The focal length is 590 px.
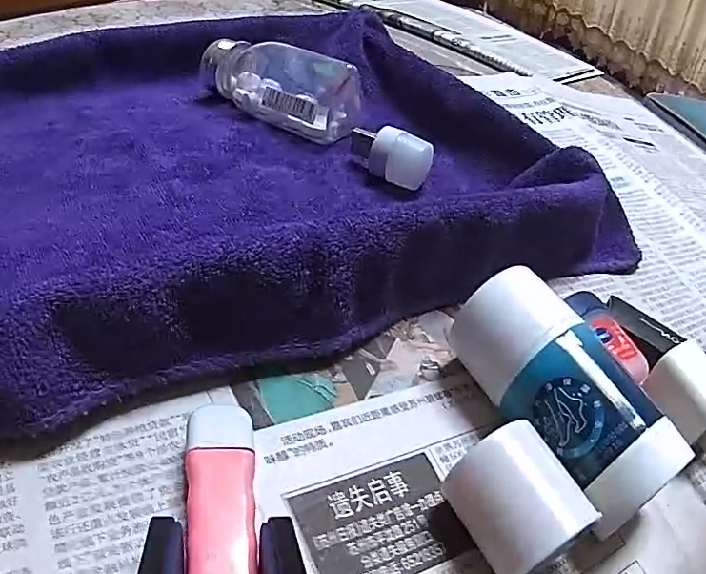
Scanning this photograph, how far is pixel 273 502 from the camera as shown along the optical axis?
0.436 feet

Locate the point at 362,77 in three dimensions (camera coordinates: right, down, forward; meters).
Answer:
(0.010, -0.121, 0.327)

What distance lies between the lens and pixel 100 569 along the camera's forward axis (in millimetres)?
109

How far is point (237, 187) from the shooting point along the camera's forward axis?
22.7 cm

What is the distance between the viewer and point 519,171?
263 mm

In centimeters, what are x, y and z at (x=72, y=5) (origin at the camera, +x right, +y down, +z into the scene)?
(-87.8, -101.2, 168.6)

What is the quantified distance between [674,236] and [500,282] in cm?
20.4

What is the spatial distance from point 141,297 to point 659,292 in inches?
9.10

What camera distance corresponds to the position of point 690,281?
0.271 m

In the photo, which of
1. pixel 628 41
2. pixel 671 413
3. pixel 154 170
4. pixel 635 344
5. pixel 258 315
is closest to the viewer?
pixel 258 315

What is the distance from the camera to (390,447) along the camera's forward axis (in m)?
0.153

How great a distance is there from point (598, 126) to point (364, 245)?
32.0cm

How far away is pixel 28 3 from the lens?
1588mm

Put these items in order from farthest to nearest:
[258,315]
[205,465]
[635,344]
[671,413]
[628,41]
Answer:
[628,41]
[635,344]
[671,413]
[258,315]
[205,465]

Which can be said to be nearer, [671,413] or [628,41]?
[671,413]

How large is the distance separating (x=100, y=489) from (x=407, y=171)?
0.175 metres

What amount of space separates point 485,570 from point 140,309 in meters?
0.107

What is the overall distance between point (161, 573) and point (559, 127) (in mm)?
375

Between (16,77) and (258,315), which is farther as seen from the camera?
(16,77)

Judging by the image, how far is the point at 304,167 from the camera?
0.250m

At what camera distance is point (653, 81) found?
2.188 meters

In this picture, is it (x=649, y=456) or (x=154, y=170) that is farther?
(x=154, y=170)

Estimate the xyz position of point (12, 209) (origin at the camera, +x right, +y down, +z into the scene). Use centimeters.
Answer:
(-12.7, -3.4, 19.6)
